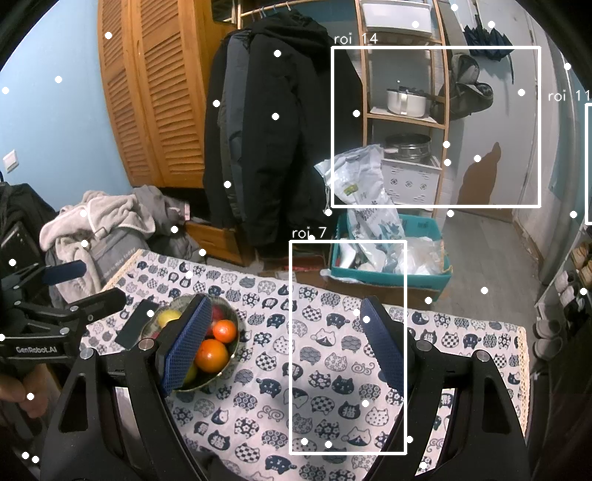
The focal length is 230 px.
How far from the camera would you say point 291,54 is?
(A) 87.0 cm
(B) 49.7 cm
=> (B) 49.7 cm
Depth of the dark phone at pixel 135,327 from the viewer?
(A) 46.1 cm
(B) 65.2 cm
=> (A) 46.1 cm
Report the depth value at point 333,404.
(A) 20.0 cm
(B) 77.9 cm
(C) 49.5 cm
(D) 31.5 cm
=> (D) 31.5 cm
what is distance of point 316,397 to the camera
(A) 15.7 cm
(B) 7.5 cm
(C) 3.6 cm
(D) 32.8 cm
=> (D) 32.8 cm
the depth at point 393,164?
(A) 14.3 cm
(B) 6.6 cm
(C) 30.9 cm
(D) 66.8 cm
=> (D) 66.8 cm
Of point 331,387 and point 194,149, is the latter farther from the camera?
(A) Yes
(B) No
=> (A) Yes
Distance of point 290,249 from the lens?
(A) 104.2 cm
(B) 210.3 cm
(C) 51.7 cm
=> (A) 104.2 cm
